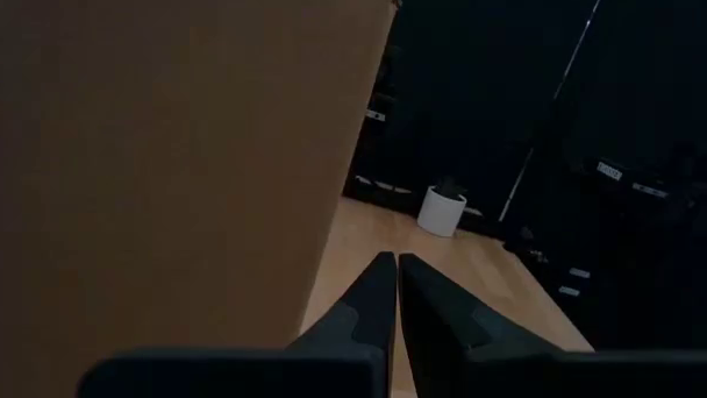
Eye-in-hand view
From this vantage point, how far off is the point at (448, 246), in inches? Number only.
24.2

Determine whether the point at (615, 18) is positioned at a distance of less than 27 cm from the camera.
Nope

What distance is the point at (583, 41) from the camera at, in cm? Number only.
67.2

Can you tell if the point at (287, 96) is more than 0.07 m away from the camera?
Yep

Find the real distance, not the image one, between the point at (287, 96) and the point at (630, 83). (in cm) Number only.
77.9

